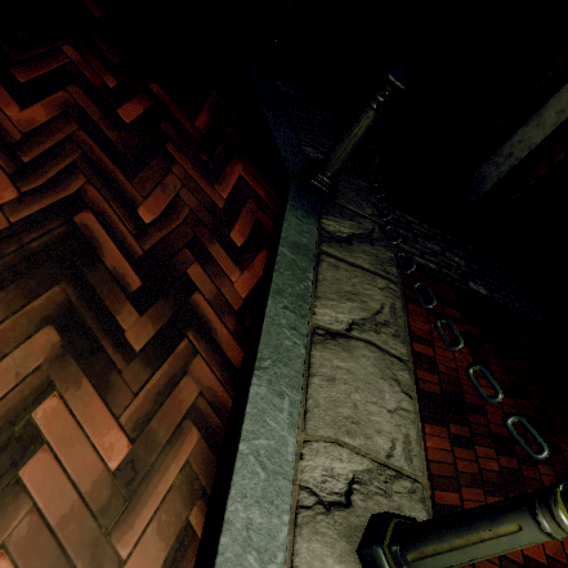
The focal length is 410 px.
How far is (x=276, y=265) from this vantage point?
7.15 feet

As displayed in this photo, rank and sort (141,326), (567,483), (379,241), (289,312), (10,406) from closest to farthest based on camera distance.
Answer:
(567,483) → (10,406) → (141,326) → (289,312) → (379,241)

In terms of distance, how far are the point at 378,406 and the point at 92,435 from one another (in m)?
1.21

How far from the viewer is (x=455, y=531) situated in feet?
3.77

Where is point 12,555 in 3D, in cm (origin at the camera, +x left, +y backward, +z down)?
(72, -112, 73)

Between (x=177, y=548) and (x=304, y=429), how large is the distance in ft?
1.96

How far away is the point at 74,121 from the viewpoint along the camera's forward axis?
235 cm

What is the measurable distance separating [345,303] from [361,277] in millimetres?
326

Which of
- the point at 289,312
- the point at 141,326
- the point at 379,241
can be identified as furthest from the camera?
the point at 379,241

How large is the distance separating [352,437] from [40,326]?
1279 millimetres

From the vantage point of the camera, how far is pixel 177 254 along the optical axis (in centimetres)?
213

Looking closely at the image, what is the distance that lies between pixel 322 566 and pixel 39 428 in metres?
1.02

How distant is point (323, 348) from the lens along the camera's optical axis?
1.98 m

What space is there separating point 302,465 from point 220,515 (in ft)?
1.18

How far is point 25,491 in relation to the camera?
1.22 m

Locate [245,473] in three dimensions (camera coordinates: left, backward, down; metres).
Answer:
(0.13, -1.37, 0.65)

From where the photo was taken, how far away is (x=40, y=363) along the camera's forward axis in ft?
4.85

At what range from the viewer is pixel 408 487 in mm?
1696

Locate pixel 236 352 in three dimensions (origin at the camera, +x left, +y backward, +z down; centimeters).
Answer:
(21, -192, 32)

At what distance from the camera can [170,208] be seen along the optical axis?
91.2 inches

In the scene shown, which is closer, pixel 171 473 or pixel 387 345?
pixel 171 473

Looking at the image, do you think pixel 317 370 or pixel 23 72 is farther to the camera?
pixel 23 72

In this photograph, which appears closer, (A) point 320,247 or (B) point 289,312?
(B) point 289,312
